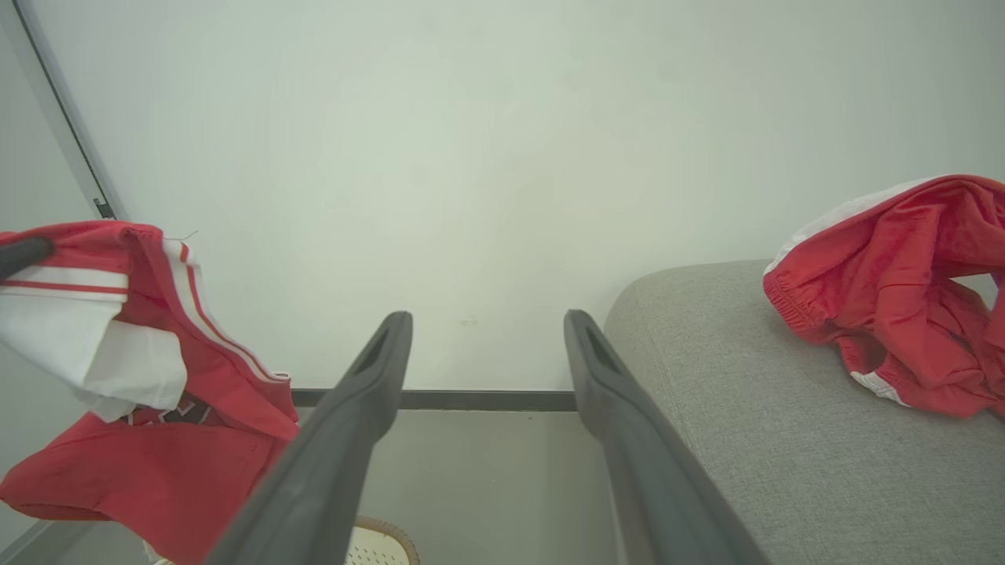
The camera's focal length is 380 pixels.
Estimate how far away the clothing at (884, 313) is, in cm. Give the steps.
Real size ≈ 14.4 cm
Endpoints: (884, 191), (884, 397)
Size in pixels = 397 − 191 = 206 px
Depth = focal length × real size / size in pixels = 380 × 14.4 / 206 = 26.6 cm
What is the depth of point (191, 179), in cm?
64.7
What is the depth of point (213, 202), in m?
0.66
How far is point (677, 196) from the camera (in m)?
0.55
